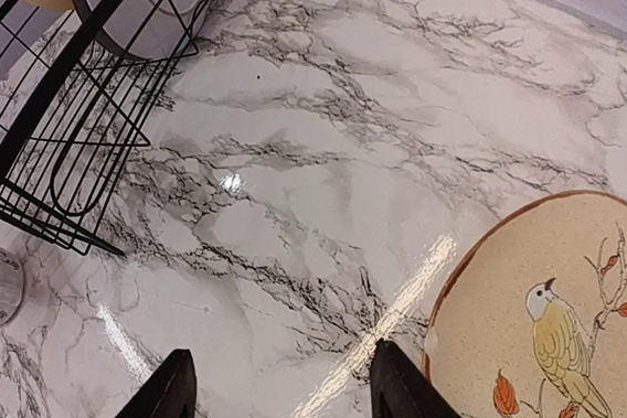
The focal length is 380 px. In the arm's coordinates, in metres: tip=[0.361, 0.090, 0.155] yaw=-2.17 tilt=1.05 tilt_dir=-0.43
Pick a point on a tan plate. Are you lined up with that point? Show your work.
Tan plate: at (542, 291)
Spot straight below the gripper: (348, 374)
Error right in the image ≈ 0.129 m
Error up in the image ≈ 0.030 m
Image right, in the arm's axes = (cos(yaw), sin(yaw)) = (cos(-2.17), sin(-2.17)) = (-0.564, -0.826)
Image up, in the arm's axes = (-sin(yaw), cos(yaw)) = (0.826, -0.564)
Move = error right × image right + error up × image up = 0.129 × (-0.564, -0.826) + 0.030 × (0.826, -0.564) = (-0.048, -0.123) m
Target = tip + move = (0.361, 0.090) + (-0.048, -0.123) = (0.313, -0.033) m
Distance to move = √((-0.048)² + (-0.123)²) = 0.132 m
Lined up (within 0.02 m)? 0.132 ≥ 0.02, so no
